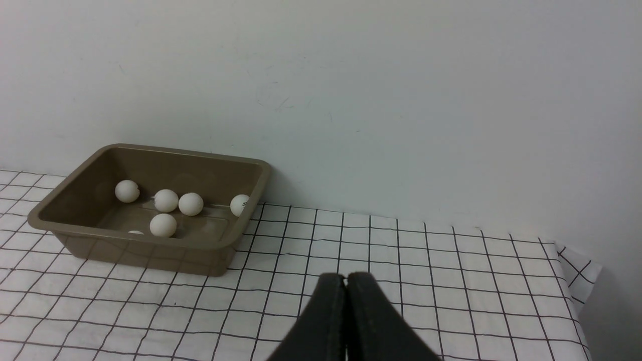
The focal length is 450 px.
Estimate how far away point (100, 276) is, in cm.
67.2
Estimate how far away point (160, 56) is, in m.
0.69
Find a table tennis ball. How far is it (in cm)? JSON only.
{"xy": [190, 202], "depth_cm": 77.1}
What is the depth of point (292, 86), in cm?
68.7
